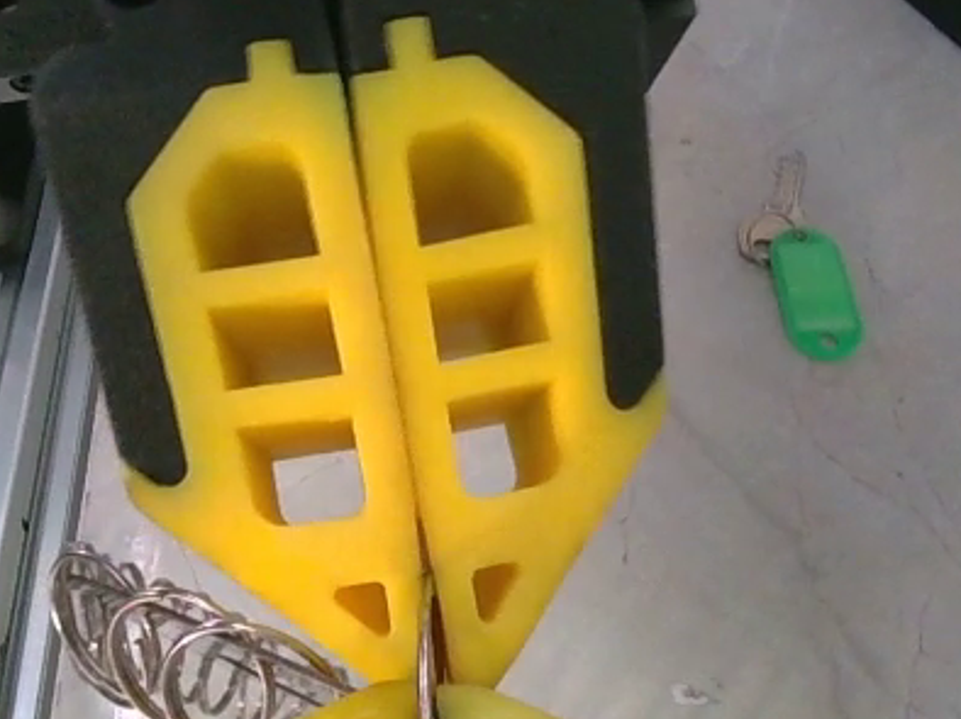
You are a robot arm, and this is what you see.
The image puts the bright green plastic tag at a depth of 29.5 cm.
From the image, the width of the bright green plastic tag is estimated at 2.2 cm.
